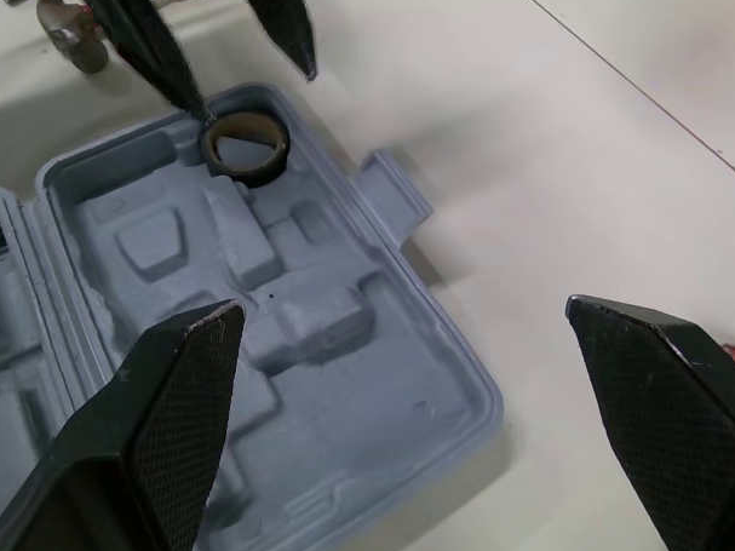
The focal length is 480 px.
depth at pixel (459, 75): 26.6 cm
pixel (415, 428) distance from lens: 16.6 cm
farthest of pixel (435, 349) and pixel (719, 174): Pixel (719, 174)
